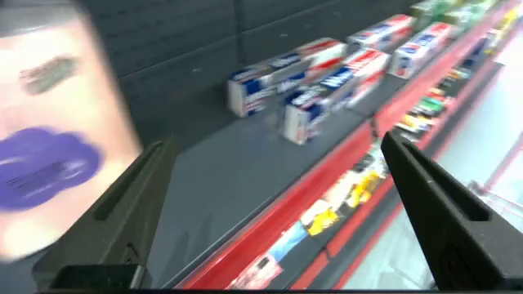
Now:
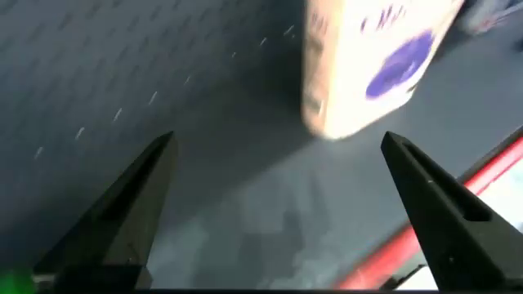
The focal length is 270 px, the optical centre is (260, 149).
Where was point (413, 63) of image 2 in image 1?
[58, 159]
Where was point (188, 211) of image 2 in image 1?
out of view
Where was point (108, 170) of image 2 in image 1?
out of view
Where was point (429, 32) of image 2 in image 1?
[33, 129]
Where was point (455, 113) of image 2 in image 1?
[177, 201]
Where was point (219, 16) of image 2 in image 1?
out of view
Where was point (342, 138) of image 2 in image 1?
[32, 246]
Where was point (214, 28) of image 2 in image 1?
out of view
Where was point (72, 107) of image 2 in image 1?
out of view
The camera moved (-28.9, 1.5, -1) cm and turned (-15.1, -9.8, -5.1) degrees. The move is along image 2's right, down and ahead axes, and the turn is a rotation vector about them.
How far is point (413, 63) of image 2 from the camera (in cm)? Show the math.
Same point in image 1: (58, 159)
Lens distortion: small
With the camera's turn undone = (58, 159) rotated by (15.1, 9.8, 5.1) degrees = (120, 74)
Shift in x = 120 − 413 = -293 px
Pixels from centre = 120 − 260 = -140 px
Depth = (focal length × move right − pixels from centre × move ahead) ÷ shift = (270 × (-28.9) − (-140) × (-1)) ÷ (-293) = (-7803 − 140) ÷ (-293) = -7943 ÷ (-293) = 27.1 cm
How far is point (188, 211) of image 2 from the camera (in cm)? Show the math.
Same point in image 1: out of view, so can't triangulate
Depth by eye ≈ 31.1 cm
